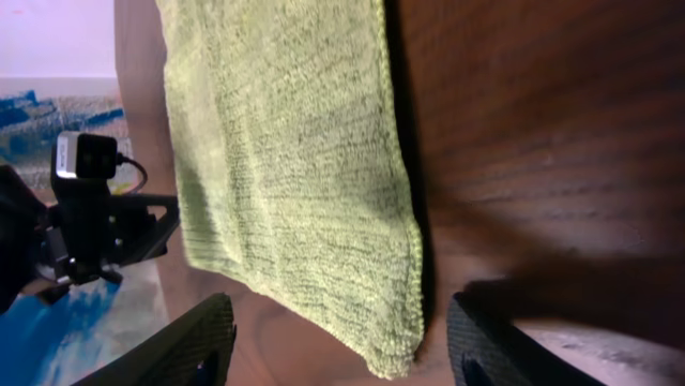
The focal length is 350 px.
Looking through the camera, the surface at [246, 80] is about 7.0 inches away.
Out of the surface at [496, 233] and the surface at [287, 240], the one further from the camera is the surface at [287, 240].
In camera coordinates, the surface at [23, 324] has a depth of 38.5 inches.
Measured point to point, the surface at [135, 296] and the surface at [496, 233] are 52.2 inches apart.
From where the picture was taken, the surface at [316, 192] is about 5.2 inches away.
